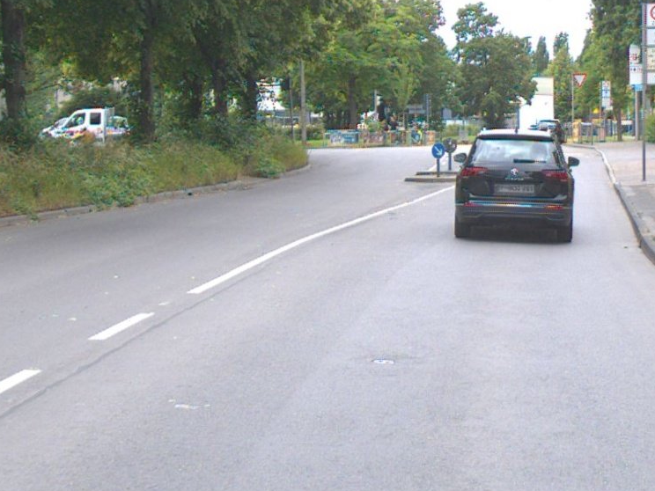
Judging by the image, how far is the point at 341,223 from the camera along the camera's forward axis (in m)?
24.1

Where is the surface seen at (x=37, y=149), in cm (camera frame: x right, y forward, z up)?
(-575, 2899, 185)

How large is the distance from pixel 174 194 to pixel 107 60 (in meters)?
14.4

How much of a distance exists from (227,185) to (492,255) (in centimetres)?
1931

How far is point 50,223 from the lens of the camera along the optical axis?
23991mm

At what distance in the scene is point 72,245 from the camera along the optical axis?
753 inches

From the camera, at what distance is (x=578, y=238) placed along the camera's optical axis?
22.0 metres

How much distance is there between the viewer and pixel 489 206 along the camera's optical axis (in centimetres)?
2041

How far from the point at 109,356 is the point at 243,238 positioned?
1098 centimetres

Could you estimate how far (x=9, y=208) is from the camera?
2350 cm

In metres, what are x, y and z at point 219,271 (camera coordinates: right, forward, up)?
(-1.17, 15.76, -0.26)

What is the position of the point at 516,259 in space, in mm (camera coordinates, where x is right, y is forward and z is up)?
(2425, 18177, -170)

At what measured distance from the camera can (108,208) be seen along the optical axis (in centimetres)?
2751

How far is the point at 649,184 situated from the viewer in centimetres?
3534

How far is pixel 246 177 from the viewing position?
4285cm
